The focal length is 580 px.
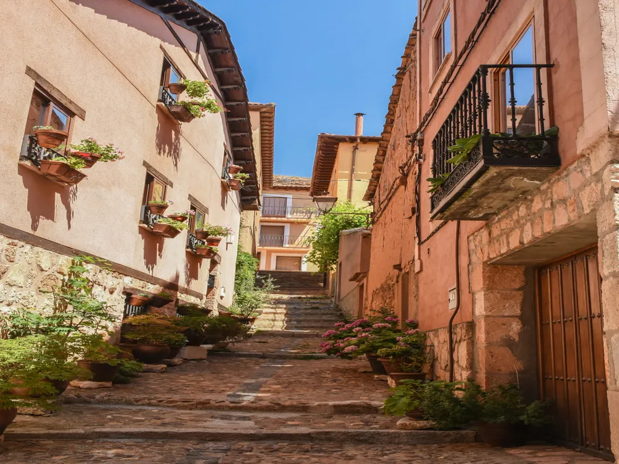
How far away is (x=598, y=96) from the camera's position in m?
3.88

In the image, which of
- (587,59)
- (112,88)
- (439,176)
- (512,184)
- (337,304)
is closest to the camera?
(587,59)

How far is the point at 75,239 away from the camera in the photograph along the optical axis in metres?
8.03

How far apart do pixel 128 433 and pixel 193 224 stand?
8.67 meters

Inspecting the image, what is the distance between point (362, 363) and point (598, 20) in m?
8.73

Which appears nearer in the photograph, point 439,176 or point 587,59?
point 587,59

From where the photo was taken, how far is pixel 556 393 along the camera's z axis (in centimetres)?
535

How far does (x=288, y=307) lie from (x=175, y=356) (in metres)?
10.1

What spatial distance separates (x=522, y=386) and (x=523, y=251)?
55.4 inches

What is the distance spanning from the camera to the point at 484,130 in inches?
181

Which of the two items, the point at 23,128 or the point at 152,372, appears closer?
the point at 23,128

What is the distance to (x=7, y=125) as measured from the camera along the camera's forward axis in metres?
6.46

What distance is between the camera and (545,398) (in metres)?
5.50

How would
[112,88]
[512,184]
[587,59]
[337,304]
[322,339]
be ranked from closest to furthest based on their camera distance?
[587,59] < [512,184] < [112,88] < [322,339] < [337,304]

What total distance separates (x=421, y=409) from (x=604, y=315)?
7.83 feet

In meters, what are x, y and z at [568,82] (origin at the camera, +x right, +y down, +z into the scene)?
(1.99, -1.15, 4.44)

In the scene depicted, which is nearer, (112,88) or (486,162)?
(486,162)

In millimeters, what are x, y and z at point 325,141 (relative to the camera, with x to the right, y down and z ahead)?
(751, -4286, 27453)

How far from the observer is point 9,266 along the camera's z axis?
6559mm

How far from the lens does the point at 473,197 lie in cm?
531

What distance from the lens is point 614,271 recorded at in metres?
3.72

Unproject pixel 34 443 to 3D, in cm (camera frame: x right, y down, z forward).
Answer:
(-225, 174, 472)

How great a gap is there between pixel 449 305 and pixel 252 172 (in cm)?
1313
